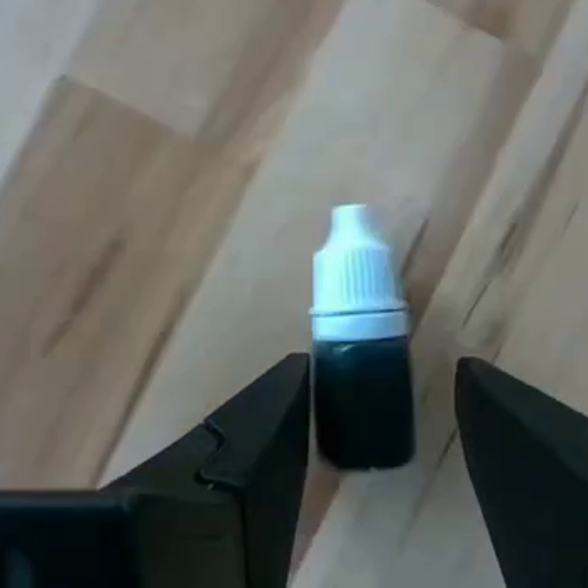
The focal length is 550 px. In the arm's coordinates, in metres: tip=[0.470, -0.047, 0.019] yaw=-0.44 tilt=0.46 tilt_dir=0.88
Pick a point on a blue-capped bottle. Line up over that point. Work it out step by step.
Blue-capped bottle: at (364, 399)
Where the gripper would land: (394, 384)
Offset right in the picture ≈ -0.007 m
Offset up in the picture ≈ -0.001 m
Picture right, in the arm's axes = (cos(yaw), sin(yaw)) = (cos(-0.44), sin(-0.44)) = (0.905, -0.426)
Picture up, in the arm's axes = (-sin(yaw), cos(yaw)) = (0.426, 0.905)
Move = offset right × picture right + offset up × picture up = -0.007 × (0.905, -0.426) + (-0.001) × (0.426, 0.905) = (-0.007, 0.002) m
Target = tip + move = (0.470, -0.047) + (-0.007, 0.002) = (0.463, -0.045) m
Length of the move = √((-0.007)² + 0.002²) = 0.007 m
Lined up already (within 0.02 m)? 0.007 < 0.02, so yes
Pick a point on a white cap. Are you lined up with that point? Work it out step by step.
White cap: at (360, 308)
Where the gripper would land: (394, 384)
Offset right in the picture ≈ -0.008 m
Offset up in the picture ≈ 0.015 m
Picture right, in the arm's axes = (cos(yaw), sin(yaw)) = (cos(-0.44), sin(-0.44)) = (0.905, -0.426)
Picture up, in the arm's axes = (-sin(yaw), cos(yaw)) = (0.426, 0.905)
Move = offset right × picture right + offset up × picture up = -0.008 × (0.905, -0.426) + 0.015 × (0.426, 0.905) = (-0.001, 0.017) m
Target = tip + move = (0.470, -0.047) + (-0.001, 0.017) = (0.469, -0.030) m
Length of the move = √((-0.001)² + 0.017²) = 0.017 m
Lined up (within 0.02 m)? 0.017 < 0.02, so yes
